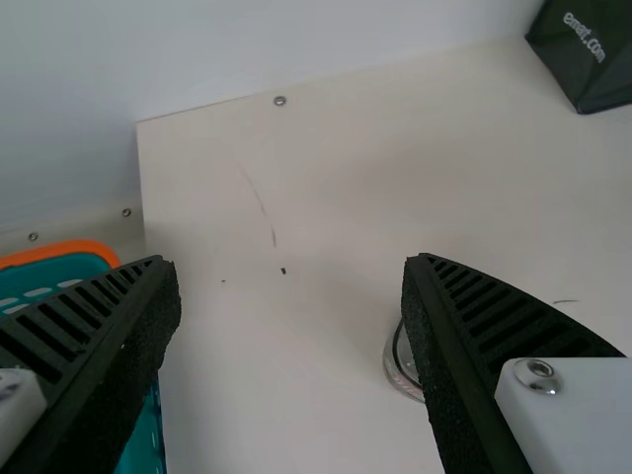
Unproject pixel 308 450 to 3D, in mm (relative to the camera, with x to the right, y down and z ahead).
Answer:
(-6, 175, 305)

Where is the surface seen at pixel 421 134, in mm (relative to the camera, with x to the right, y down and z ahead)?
(114, -105, 418)

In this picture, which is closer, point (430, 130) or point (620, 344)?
point (620, 344)

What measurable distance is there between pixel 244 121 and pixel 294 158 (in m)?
0.077

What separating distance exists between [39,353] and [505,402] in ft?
0.290

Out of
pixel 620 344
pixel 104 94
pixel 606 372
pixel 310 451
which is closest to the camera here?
pixel 606 372

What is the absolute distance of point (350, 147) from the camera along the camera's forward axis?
416 mm

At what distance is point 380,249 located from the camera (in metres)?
0.369

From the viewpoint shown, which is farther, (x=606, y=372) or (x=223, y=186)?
(x=223, y=186)

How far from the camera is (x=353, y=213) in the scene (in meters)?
0.385

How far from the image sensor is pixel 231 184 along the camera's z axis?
40.6 centimetres

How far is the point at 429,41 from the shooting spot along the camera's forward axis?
0.445m

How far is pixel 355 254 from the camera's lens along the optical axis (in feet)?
1.209

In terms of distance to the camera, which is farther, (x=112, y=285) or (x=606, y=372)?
(x=112, y=285)

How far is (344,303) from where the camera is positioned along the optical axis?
0.350m

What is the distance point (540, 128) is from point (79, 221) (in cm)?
61.5

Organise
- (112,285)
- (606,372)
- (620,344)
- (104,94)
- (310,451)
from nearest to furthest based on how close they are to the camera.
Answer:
(606,372) < (112,285) < (310,451) < (620,344) < (104,94)

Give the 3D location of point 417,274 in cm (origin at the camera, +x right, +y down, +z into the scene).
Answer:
(2.9, 1.2, 10.9)

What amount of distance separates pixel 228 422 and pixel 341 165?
0.867 ft

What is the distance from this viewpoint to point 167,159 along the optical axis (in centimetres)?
42.2

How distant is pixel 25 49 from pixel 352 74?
0.323m

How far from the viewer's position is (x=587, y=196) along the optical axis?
38.1 centimetres

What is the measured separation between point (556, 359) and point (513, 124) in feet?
1.353
